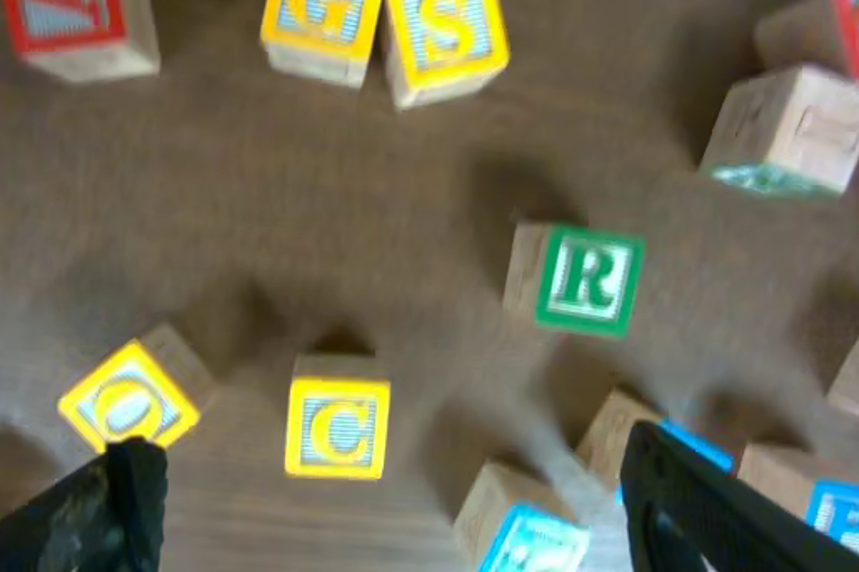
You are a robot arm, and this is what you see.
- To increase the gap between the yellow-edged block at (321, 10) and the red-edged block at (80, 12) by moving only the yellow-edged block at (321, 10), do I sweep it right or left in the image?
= right
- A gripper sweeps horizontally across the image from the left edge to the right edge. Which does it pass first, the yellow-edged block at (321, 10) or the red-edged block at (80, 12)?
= the red-edged block
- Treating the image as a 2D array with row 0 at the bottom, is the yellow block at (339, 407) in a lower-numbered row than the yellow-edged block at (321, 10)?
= yes
